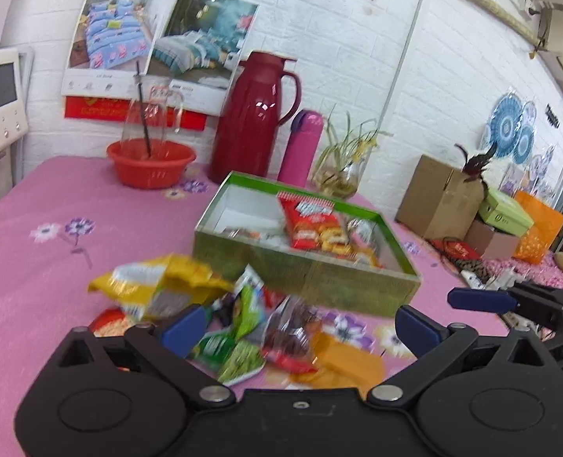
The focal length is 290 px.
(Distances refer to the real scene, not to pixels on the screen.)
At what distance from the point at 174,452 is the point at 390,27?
91.0 centimetres

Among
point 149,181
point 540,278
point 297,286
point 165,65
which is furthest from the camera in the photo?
point 540,278

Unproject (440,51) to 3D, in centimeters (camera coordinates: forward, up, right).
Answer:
(70.6, 57.7, 49.5)

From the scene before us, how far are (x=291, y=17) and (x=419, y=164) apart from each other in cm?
63.0

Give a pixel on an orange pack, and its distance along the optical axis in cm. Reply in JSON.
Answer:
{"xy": [349, 363], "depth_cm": 25.2}

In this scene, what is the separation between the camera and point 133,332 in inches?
3.70

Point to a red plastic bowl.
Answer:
[151,162]

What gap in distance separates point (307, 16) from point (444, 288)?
27.05 inches

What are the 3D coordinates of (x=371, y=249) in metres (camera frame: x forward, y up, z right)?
(0.432, -0.031, 0.138)

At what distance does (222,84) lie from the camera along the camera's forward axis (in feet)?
1.966

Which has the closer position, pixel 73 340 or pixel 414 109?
pixel 73 340

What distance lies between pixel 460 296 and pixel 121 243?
39.5 centimetres

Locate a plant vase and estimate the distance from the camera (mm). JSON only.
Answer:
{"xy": [337, 174], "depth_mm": 714}

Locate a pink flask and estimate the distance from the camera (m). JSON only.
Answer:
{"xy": [300, 147], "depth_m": 0.593}

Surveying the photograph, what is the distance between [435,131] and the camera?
86.2cm

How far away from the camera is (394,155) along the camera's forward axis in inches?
34.07

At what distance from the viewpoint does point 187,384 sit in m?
0.061

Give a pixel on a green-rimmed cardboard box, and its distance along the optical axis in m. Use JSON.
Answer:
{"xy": [306, 276], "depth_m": 0.330}

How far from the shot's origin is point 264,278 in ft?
1.093

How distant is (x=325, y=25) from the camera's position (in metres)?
0.603

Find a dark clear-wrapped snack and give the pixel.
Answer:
[290,331]

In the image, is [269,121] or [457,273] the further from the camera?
[457,273]

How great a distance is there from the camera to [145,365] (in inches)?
2.98
